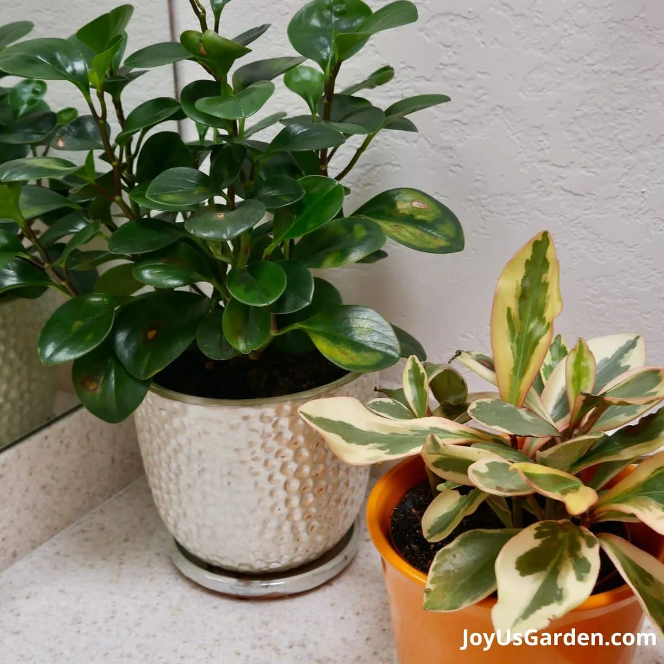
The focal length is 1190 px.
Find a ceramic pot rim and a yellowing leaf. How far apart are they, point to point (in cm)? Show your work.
Ceramic pot rim: pixel (416, 574), depth ≈ 63.7 cm
Yellowing leaf: pixel (524, 316), depth ≈ 64.8 cm
Difference across the image ≈ 15.1 cm
Depth difference = 64.8 − 63.7 = 1.1 cm
Straight-line distance = √(difference across the image² + depth difference²) = √(15.1² + 1.1²) = 15.1 cm
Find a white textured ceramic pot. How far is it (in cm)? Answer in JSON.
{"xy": [249, 476], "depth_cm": 75.7}
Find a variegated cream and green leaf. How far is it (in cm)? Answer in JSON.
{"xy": [378, 431], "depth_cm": 63.0}
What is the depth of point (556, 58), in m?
0.767
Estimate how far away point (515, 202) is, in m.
0.816
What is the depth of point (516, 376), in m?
0.650
